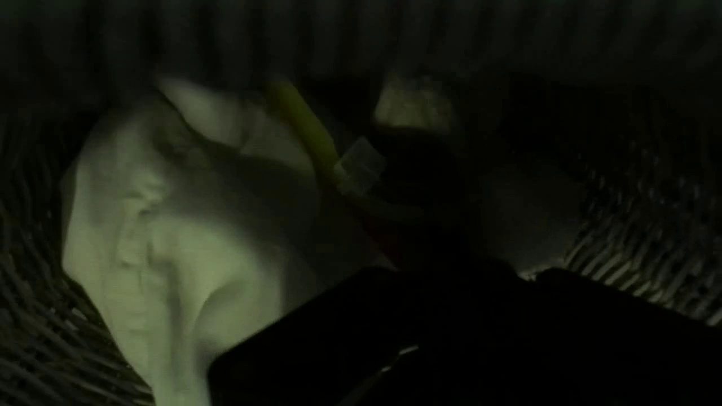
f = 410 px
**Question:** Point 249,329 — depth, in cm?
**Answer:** 14cm

